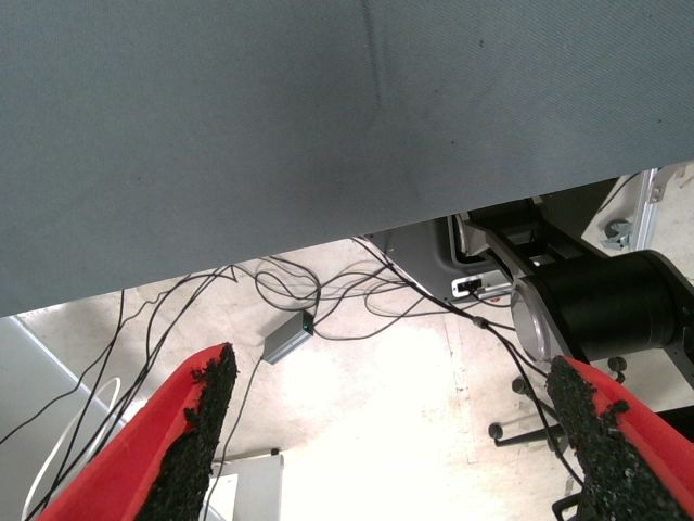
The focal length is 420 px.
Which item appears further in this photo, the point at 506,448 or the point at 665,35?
the point at 506,448

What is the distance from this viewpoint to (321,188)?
21.8 centimetres

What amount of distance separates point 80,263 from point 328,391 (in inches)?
60.99

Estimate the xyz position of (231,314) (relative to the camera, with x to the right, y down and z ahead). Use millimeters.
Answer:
(-415, 166, 1424)

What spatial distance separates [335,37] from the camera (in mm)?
176

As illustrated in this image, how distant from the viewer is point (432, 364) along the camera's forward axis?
1.638 meters

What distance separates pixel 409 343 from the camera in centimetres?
156.0

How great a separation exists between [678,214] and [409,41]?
4.718 feet

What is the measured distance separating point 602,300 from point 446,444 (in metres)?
1.716

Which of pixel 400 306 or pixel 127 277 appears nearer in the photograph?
pixel 127 277

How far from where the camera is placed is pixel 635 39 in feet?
0.617

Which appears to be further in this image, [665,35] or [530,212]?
[530,212]

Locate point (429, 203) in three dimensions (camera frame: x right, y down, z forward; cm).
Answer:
(4.1, -3.3, 22.9)

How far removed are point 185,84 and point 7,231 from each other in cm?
12.9

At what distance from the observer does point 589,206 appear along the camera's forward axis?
91.6 centimetres

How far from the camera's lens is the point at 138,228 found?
22.3 centimetres

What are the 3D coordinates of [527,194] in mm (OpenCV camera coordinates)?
(95, -38, 231)

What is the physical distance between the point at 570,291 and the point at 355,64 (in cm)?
43.6

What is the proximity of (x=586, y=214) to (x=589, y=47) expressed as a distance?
0.841 m

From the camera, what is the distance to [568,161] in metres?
0.221

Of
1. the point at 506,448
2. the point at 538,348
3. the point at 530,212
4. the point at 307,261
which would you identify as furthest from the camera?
the point at 506,448

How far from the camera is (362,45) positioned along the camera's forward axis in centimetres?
17.9

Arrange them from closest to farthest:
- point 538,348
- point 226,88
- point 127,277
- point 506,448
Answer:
point 226,88 → point 127,277 → point 538,348 → point 506,448
